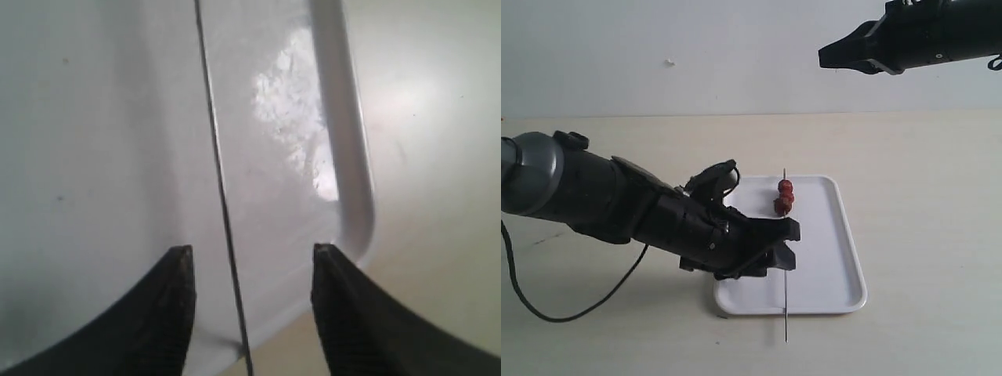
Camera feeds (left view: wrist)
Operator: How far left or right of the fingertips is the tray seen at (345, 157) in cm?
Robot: Right 5.2 centimeters
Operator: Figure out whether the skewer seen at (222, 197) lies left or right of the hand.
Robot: Left
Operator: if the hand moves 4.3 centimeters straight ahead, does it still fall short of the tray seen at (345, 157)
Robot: Yes
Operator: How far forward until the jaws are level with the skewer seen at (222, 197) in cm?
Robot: 4.9 centimeters
